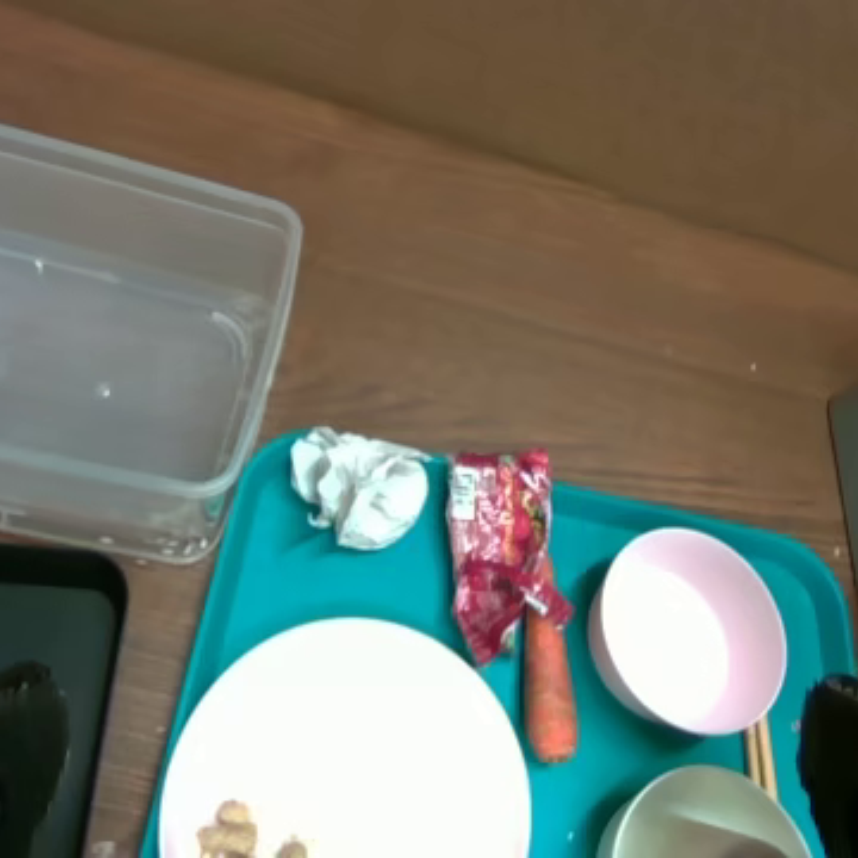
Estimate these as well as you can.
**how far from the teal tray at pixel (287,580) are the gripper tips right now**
Approximately 0.367 meters

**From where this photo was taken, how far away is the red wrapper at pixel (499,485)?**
Approximately 0.477 meters

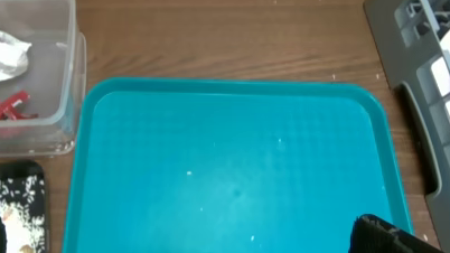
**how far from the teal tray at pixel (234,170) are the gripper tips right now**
Approximately 0.382 meters

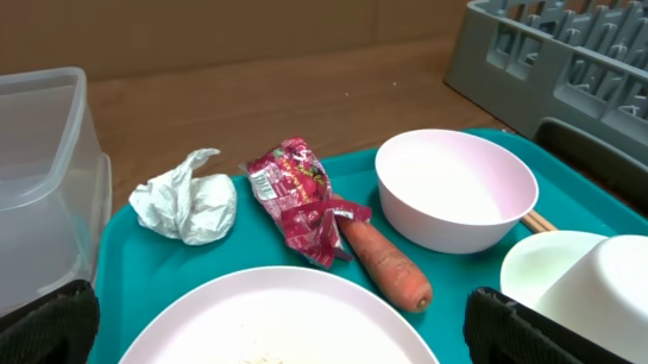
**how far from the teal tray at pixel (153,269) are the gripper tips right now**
Approximately 0.224 meters

